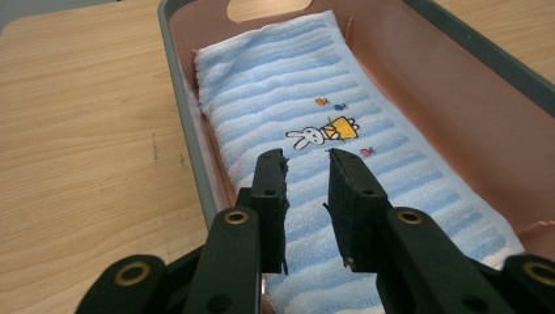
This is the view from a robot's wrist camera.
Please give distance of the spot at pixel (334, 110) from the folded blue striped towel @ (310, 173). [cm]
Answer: 6.8
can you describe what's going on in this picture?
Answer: a dark two-fingered gripper is reaching over a pinkish-brown plastic bin with a grey-green rim. inside the bin lies a light blue striped towel with a white bunny in a yellow outfit on it. the bin is sitting on a light wooden surface.
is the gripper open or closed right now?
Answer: it's open
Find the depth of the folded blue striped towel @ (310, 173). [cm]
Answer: 20.0
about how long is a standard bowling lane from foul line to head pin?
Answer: about 60 feet, or 18 metres
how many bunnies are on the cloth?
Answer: there's one bunny on it.
